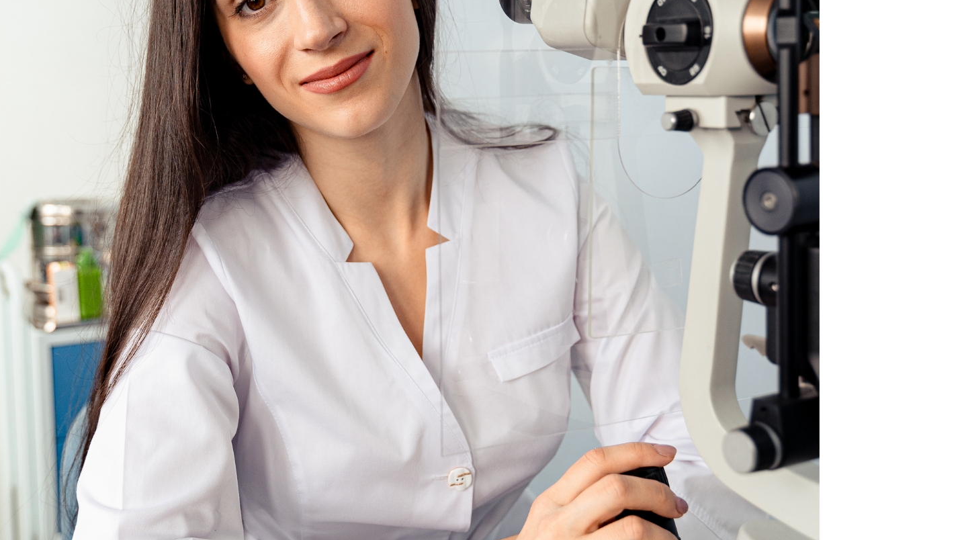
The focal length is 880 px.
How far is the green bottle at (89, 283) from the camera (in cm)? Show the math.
Edge pixels: (86, 246), (91, 318)
Physical span: about 18.6 cm
Apparent span = sqrt((91 - 86)^2 + (318 - 246)^2) = 72 px
Distance = focal length * physical span / apparent span = 880 * 18.6 / 72 = 227.3 cm
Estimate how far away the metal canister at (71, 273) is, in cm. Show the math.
Edge pixels: (72, 199), (67, 325)
Physical span: about 33.9 cm
Apparent span = sqrt((72 - 67)^2 + (325 - 199)^2) = 126 px
Distance = focal length * physical span / apparent span = 880 * 33.9 / 126 = 236.8 cm
